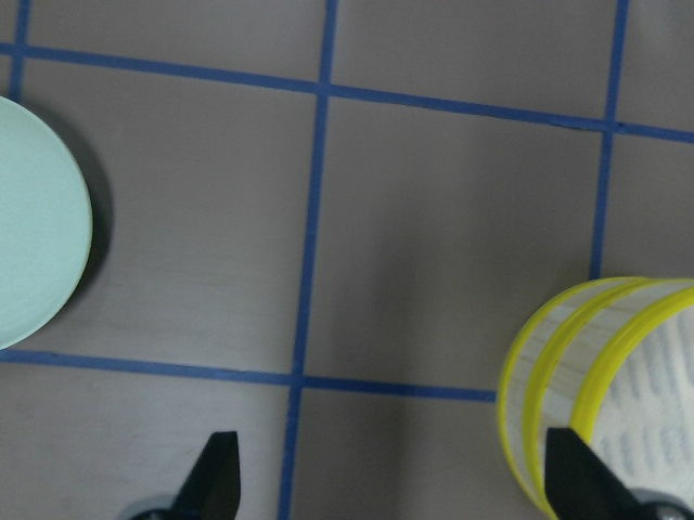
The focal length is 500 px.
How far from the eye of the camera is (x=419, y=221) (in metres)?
0.42

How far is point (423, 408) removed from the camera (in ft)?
1.36

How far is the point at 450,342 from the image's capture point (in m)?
0.42

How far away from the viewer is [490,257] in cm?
42.1

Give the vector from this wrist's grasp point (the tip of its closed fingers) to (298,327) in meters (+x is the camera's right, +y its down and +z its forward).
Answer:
(-0.055, -0.002, 0.249)

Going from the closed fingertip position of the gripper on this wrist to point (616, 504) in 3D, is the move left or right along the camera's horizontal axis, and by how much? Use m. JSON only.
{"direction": "right", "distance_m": 0.047}

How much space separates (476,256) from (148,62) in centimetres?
31.1

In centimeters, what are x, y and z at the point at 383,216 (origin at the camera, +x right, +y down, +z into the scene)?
(2.6, -3.6, 41.5)

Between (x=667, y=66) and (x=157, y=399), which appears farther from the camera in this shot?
(x=667, y=66)

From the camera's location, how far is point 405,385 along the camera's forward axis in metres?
0.41

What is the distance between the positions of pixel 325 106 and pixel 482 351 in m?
0.24

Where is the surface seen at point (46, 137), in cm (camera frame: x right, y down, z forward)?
(-23.0, -9.2, 37.6)

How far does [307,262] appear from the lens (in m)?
0.41

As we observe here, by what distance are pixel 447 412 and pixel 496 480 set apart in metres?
0.07

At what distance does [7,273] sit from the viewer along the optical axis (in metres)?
0.39

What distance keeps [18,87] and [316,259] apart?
0.891 feet

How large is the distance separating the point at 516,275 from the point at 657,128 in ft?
0.59

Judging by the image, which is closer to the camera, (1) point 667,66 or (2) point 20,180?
(2) point 20,180

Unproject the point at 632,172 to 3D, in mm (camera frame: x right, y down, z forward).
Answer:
(242, -74, 431)

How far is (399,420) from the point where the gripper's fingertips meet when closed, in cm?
26.6

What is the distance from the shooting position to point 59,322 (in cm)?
39.6

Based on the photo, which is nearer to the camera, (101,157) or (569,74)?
(101,157)

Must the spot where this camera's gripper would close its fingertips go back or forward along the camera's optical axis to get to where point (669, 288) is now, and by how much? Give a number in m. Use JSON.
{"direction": "forward", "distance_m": 0.161}

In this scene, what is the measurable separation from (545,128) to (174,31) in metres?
0.32

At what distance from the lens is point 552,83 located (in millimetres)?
427
